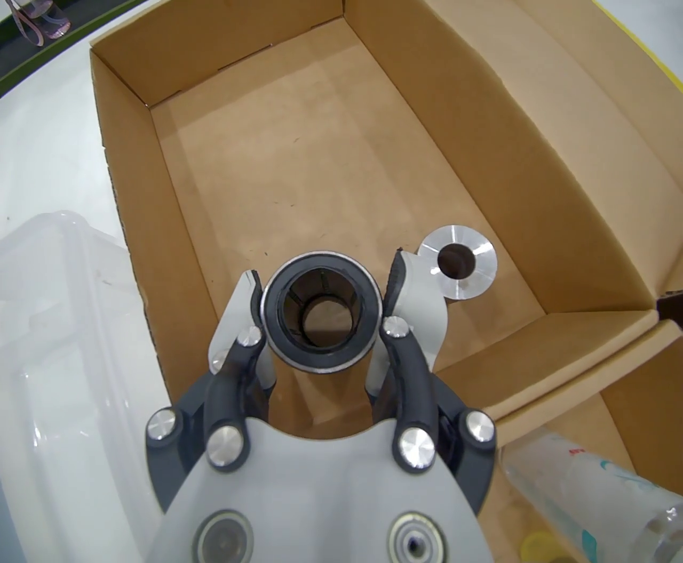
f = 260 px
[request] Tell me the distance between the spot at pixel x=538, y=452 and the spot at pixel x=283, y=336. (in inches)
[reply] ~5.8 in
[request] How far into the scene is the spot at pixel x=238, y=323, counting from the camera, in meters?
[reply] About 0.097 m from the camera.
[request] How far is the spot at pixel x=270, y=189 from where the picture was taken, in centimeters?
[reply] The depth is 19.8 cm.
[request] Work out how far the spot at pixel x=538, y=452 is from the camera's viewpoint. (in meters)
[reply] Around 0.121 m.
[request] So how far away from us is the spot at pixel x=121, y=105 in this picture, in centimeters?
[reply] Close to 18.3 cm.
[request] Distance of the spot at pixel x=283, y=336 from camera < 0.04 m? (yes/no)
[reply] no
